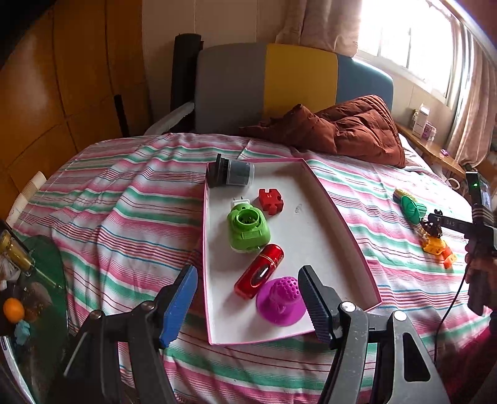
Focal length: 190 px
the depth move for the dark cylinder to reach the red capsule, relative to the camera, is closer
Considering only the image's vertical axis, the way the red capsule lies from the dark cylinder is down.
